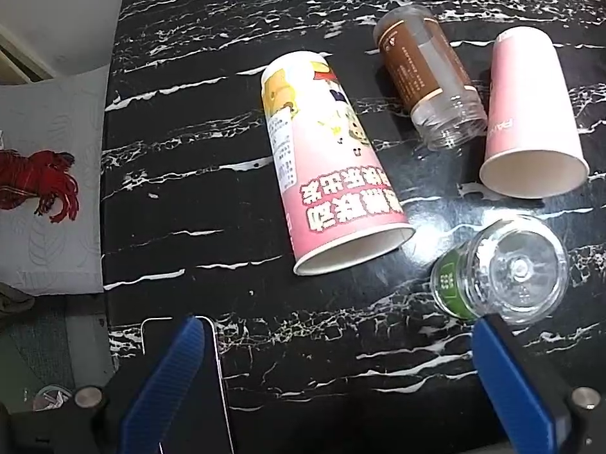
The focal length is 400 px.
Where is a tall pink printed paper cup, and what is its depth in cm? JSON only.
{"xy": [343, 211], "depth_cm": 24.7}
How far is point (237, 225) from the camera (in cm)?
33.6
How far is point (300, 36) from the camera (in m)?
0.381
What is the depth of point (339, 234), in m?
0.242
